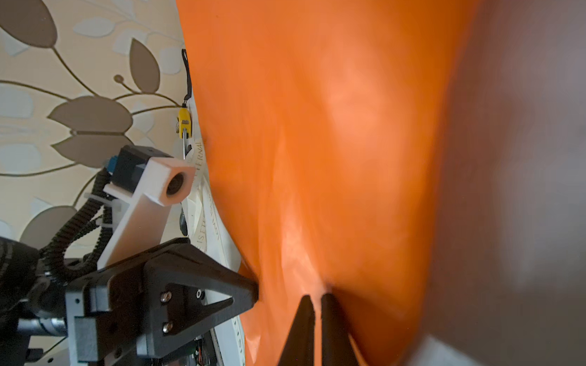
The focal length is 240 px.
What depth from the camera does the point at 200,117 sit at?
8.17 inches

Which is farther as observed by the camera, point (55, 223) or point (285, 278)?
point (55, 223)

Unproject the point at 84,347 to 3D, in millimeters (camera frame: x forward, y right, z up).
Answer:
(165, -128, -95)

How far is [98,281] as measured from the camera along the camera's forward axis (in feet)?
0.544

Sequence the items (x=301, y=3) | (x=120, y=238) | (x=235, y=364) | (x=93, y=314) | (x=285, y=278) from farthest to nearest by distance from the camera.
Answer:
1. (x=235, y=364)
2. (x=120, y=238)
3. (x=93, y=314)
4. (x=285, y=278)
5. (x=301, y=3)

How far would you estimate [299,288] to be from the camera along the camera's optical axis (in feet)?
0.406

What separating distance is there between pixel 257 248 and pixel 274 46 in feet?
0.434

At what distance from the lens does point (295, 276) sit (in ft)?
0.411

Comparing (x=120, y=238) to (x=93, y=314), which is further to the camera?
(x=120, y=238)

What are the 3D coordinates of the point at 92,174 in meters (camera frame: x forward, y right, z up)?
(0.600, -0.462, 0.021)

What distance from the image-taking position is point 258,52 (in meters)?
0.105

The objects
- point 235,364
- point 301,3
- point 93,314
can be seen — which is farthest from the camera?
point 235,364

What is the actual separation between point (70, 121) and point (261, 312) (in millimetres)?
626

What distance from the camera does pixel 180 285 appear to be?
198 millimetres

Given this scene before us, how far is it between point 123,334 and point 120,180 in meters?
0.102

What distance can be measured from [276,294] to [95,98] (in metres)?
0.638

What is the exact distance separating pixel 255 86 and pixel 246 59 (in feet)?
0.047

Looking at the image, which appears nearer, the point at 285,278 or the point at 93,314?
the point at 285,278

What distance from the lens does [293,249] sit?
121mm

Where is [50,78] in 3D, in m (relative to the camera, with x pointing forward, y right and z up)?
(0.527, -0.491, 0.201)

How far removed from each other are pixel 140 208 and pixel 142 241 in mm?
32

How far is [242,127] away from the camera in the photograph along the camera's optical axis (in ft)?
0.511

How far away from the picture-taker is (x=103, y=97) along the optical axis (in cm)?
57.0
